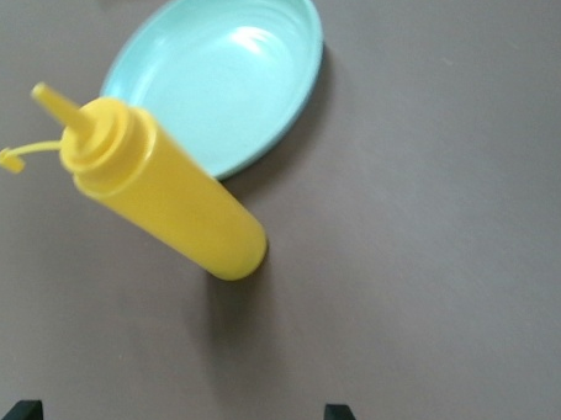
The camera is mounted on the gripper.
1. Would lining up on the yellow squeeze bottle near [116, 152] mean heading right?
No.
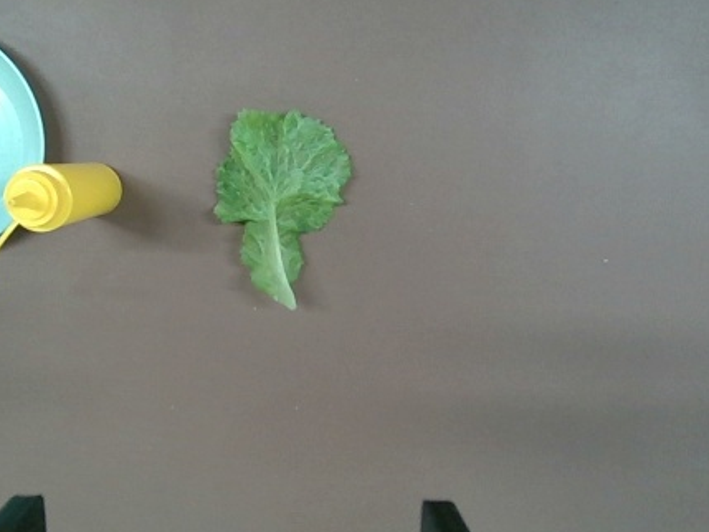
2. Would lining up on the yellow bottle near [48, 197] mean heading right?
No.
